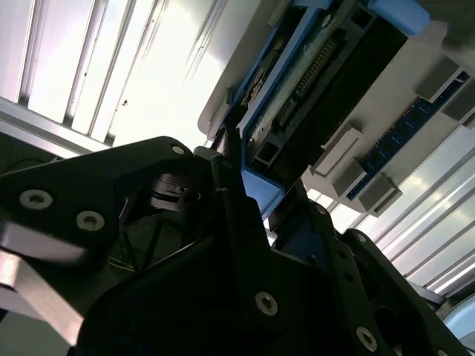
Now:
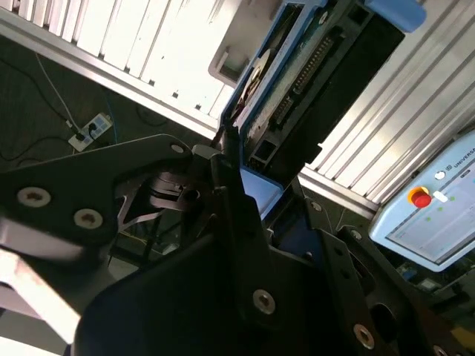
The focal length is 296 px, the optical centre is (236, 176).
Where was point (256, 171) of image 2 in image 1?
moved
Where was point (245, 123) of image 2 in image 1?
moved
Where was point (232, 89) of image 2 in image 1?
hidden
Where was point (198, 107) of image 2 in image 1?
hidden
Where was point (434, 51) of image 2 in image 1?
out of view
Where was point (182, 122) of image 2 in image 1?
hidden
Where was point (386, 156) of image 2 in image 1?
[464, 240]
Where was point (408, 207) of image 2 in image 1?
out of view
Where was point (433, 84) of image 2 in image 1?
out of view
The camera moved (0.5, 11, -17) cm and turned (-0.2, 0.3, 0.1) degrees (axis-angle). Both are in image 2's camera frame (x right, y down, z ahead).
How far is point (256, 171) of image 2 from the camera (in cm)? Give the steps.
Same point in image 1: it moved, so can't triangulate
Depth by eye ~ 11.9 cm
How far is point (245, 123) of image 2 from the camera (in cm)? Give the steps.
Same point in image 1: it moved, so can't triangulate
Depth by eye ~ 14.5 cm
